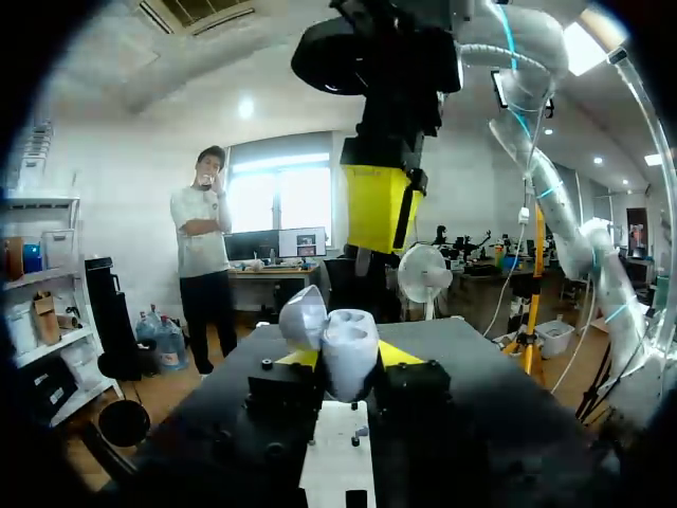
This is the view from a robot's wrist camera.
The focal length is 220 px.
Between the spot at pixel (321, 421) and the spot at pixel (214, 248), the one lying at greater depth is the spot at pixel (214, 248).
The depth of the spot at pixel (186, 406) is 0.8 ft.
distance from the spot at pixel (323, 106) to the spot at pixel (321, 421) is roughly 9.0 ft
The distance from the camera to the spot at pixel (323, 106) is 7.0 ft.
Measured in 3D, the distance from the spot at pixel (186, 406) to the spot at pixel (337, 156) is 10.0 ft.
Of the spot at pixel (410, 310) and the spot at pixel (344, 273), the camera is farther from the spot at pixel (410, 310).
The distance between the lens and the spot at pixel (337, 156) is 9.2 ft.
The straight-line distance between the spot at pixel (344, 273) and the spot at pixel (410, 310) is 2.9 ft.
